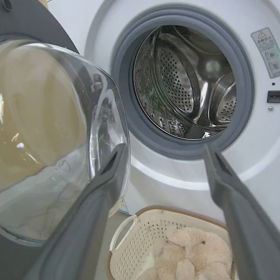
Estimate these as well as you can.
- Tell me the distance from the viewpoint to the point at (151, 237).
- 24.6 inches
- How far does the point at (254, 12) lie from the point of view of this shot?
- 10.8 inches
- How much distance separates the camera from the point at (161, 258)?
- 19.6 inches
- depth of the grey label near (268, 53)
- 11.3 inches
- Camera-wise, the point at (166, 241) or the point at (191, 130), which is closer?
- the point at (166, 241)
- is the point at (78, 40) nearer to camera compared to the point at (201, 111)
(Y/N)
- Y
